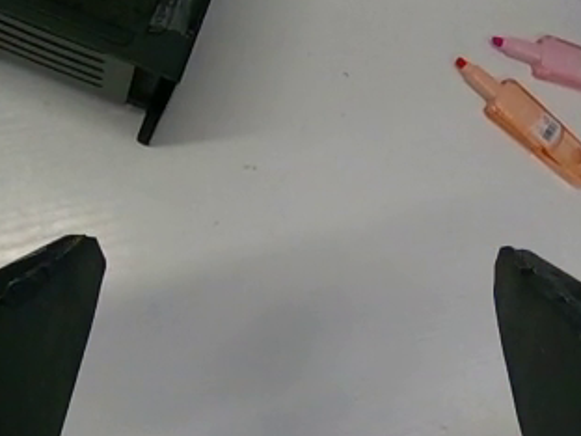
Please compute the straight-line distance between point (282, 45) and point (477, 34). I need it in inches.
4.8

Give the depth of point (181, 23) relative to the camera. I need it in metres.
0.253

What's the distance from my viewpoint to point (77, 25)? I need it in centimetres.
24.4

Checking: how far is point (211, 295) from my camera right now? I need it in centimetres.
37.8

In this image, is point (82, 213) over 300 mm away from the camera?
yes

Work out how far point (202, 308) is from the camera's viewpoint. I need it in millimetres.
376

